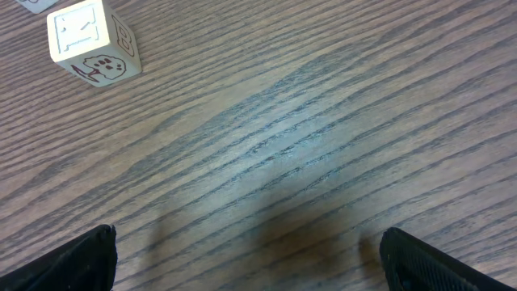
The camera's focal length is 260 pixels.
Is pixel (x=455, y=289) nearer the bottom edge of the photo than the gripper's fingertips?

yes

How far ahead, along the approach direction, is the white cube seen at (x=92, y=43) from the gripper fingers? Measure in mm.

62 millimetres

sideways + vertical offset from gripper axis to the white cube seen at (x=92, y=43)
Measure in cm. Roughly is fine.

8 centimetres to the left / 6 centimetres up

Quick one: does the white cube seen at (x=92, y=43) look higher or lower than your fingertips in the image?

higher

